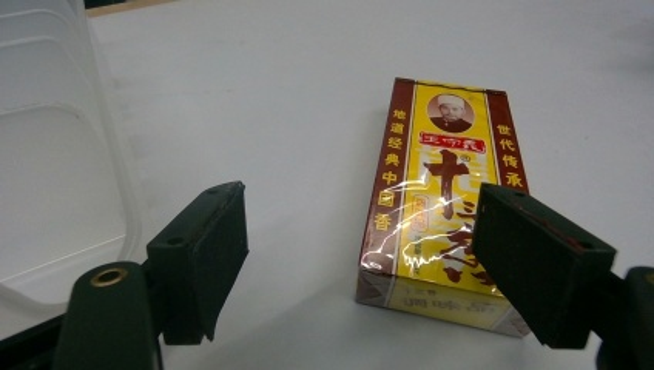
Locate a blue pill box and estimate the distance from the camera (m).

No blue pill box visible.

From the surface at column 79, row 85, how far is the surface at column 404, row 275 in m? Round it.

0.23

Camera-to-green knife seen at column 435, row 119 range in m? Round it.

Can't see any green knife.

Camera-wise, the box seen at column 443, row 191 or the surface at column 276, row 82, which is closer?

box seen at column 443, row 191

